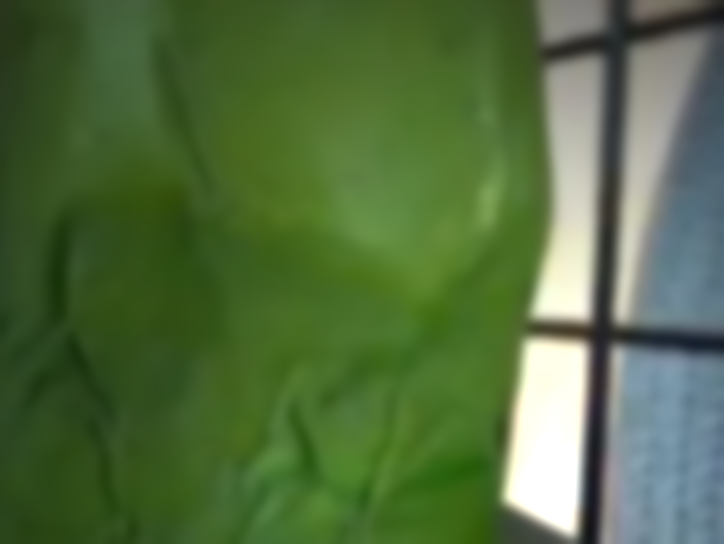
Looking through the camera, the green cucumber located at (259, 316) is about 6.9 centimetres away.
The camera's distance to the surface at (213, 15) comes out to 6.5 centimetres.
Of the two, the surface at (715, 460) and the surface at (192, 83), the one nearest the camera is the surface at (192, 83).
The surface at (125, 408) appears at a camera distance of 7.0 centimetres.
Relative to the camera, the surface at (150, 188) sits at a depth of 6.5 centimetres.
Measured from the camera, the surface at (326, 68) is 6.7 centimetres away.
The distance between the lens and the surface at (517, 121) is 7.3 centimetres.
